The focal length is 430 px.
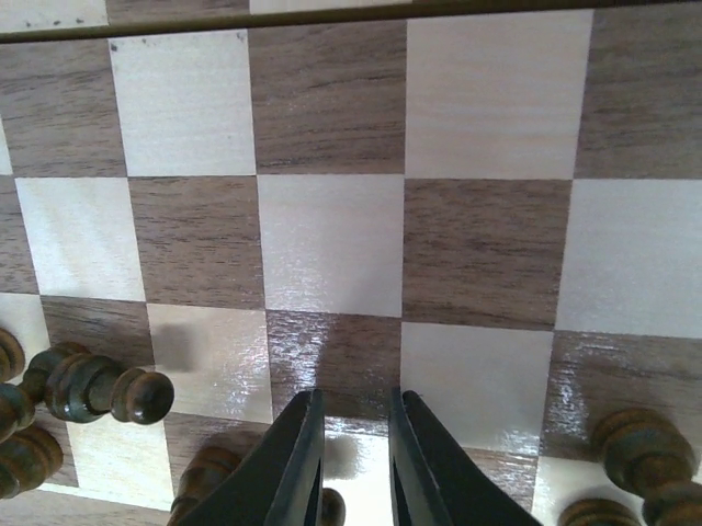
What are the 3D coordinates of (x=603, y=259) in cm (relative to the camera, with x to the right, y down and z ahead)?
(4.8, -0.1, 8.0)

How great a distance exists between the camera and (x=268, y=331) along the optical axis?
0.098 metres

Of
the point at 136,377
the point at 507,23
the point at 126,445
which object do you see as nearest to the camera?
the point at 507,23

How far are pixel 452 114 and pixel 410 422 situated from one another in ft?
0.184

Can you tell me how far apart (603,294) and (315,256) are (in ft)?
0.189

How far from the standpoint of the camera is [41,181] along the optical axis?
10.0cm

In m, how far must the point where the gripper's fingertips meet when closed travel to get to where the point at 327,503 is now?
0.021

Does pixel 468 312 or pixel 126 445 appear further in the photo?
pixel 126 445

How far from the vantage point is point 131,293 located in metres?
0.103

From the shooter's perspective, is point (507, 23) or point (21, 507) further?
point (21, 507)

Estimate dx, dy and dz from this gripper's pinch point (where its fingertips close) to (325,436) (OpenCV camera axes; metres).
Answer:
(-0.007, 0.007, 0.008)

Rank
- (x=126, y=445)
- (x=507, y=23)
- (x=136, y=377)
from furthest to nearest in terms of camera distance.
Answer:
(x=126, y=445) > (x=136, y=377) > (x=507, y=23)

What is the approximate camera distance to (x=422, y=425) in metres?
0.072

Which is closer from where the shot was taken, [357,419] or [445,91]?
[445,91]

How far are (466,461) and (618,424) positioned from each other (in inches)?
1.79

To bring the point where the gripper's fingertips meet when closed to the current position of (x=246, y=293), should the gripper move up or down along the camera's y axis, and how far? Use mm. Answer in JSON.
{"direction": "up", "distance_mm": 28}

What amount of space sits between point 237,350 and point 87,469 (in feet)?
0.214

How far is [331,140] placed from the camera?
0.084 metres

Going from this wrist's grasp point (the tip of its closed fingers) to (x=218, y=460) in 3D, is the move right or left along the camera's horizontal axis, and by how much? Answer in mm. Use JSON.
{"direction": "left", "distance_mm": 34}

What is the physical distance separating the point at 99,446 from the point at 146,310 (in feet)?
0.154

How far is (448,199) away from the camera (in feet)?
0.272

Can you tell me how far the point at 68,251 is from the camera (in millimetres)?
103

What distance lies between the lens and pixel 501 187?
81 mm

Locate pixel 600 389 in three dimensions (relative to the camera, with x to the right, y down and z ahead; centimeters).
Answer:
(5.2, 2.6, 8.7)

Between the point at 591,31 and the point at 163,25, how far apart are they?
80 millimetres

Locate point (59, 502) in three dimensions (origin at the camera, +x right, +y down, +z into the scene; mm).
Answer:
(-87, 72, 127)

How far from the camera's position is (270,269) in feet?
0.308
